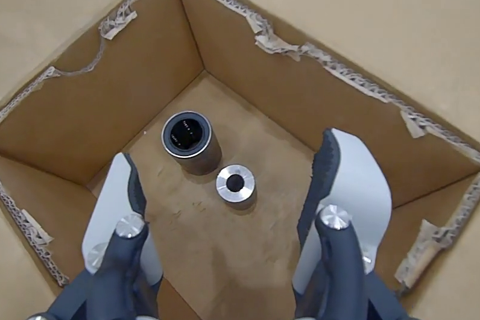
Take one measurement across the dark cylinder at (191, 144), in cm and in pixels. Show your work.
Actual span ≈ 4.6 cm
Edge pixels: (176, 159), (210, 126)
Apparent span = √((210 − 176)² + (159 − 126)²) = 47 px
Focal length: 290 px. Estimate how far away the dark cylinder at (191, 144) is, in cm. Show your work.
Distance from the camera = focal length × actual span ÷ apparent span = 290 × 4.6 ÷ 47 = 28.4 cm
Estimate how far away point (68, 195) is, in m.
0.287
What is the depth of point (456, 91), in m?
0.170
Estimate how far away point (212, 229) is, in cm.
31.6
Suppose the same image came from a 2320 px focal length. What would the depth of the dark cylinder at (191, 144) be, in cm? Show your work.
Distance from the camera = focal length × actual span ÷ apparent span = 2320 × 4.6 ÷ 47 = 227.1 cm
